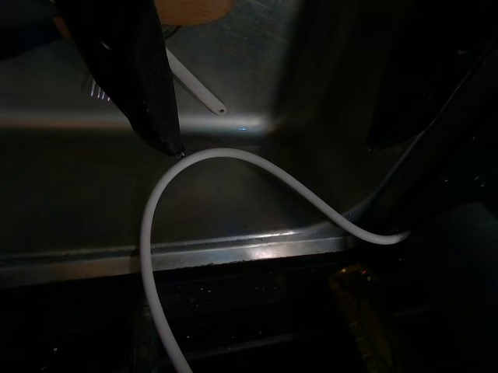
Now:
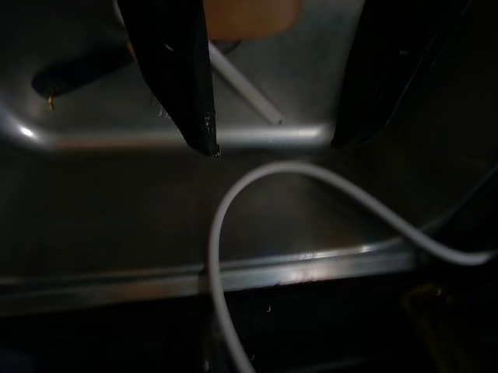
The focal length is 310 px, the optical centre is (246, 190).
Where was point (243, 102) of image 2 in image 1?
[183, 89]
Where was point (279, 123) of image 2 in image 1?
[221, 112]
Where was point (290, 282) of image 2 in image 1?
[223, 262]
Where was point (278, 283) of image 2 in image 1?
[210, 263]
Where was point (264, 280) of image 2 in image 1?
[197, 260]
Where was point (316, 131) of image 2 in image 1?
[257, 121]
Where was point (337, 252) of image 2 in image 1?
[269, 235]
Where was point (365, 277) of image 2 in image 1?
[296, 258]
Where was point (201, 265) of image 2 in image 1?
[134, 246]
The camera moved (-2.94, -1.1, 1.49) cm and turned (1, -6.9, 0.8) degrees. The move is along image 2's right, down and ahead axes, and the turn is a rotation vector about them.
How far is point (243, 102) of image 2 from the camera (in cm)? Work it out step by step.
Same point in image 1: (183, 89)
Lens distortion: small
Without the rotation = (183, 89) rotated by (-1, 6.9, -0.8) degrees = (220, 97)
Disparity in x = 220 - 243 = -23 px
Pixels from centre = 220 - 246 = -26 px
Depth = (focal length * move right - pixels from centre * move ahead) / disparity = (310 * (-2.94) - (-26) * 1.49) / (-23) = (-911.4 - (-38.74)) / (-23) = -872.66 / (-23) = 37.9 cm
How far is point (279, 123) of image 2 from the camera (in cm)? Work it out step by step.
Same point in image 1: (221, 112)
Lens distortion: small
Without the rotation = (221, 112) rotated by (-1, 6.9, -0.8) degrees = (257, 118)
Disparity in x = 257 - 279 = -22 px
Pixels from centre = 257 - 246 = 11 px
Depth = (focal length * move right - pixels from centre * move ahead) / disparity = (310 * (-2.94) - 11 * 1.49) / (-22) = (-911.4 - 16.39) / (-22) = -927.79 / (-22) = 42.2 cm
